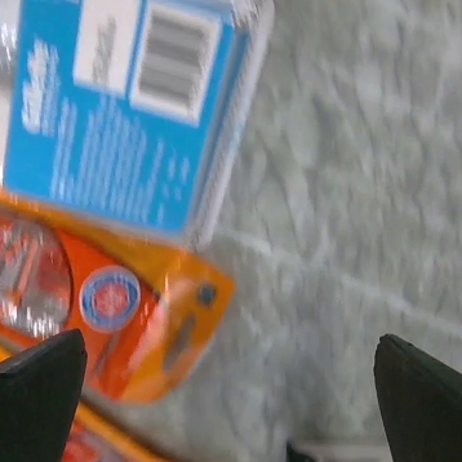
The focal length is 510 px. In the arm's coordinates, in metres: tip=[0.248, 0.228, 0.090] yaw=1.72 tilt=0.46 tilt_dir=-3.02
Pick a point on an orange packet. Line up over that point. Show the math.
Orange packet: at (25, 270)
Where the gripper would land: (230, 248)
Error right in the image ≈ -0.080 m
Error up in the image ≈ 0.002 m
Image right, in the arm's axes = (cos(yaw), sin(yaw)) = (cos(1.72), sin(1.72)) = (-0.149, 0.989)
Image up, in the arm's axes = (-sin(yaw), cos(yaw)) = (-0.989, -0.149)
Move = error right × image right + error up × image up = -0.080 × (-0.149, 0.989) + 0.002 × (-0.989, -0.149) = (0.010, -0.079) m
Target = tip + move = (0.248, 0.228) + (0.010, -0.079) = (0.258, 0.149) m
Length of the move = √(0.010² + (-0.079)²) = 0.080 m
Lined up before moving (within 0.02 m)? 0.080 ≥ 0.02, so no
